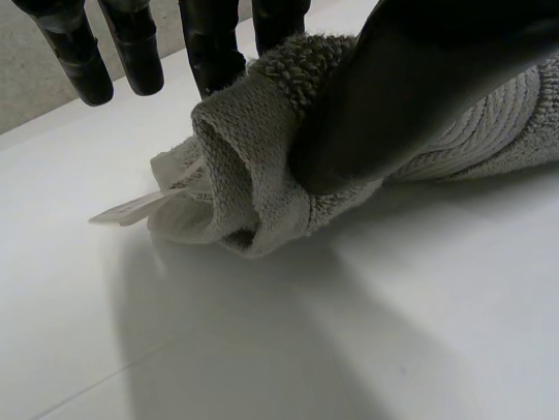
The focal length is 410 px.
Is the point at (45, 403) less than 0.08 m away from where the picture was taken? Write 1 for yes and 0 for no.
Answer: 0
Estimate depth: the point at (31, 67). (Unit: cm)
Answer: 54.9 cm
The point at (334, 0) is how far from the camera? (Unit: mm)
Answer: 554 mm
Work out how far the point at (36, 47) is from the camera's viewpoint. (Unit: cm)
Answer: 54.1 cm
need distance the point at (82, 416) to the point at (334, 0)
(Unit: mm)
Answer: 566 mm
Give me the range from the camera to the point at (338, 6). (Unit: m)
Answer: 0.519 m
